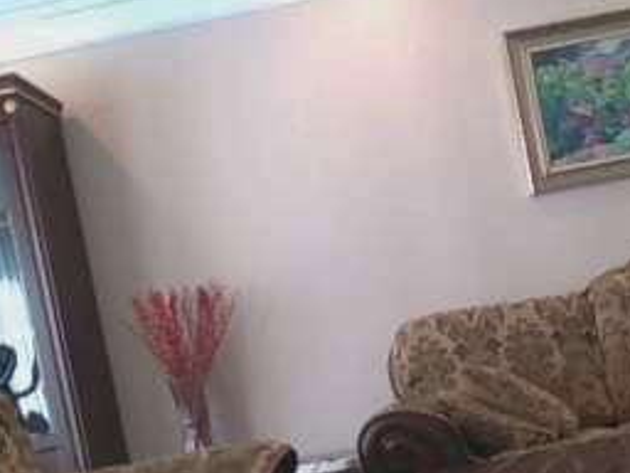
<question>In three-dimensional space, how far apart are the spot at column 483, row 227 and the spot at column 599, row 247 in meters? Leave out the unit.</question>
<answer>0.46</answer>
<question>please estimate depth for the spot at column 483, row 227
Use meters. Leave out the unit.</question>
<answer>3.84</answer>
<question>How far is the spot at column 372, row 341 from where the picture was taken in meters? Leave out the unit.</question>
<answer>3.85</answer>
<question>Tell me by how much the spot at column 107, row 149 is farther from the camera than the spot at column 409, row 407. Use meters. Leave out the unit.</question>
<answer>1.17</answer>
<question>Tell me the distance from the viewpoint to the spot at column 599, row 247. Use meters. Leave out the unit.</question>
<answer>3.76</answer>
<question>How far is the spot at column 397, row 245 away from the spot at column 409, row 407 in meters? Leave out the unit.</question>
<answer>1.06</answer>
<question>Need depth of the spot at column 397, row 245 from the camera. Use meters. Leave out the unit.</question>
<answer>3.88</answer>
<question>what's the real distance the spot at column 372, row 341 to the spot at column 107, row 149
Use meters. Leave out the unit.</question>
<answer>1.31</answer>
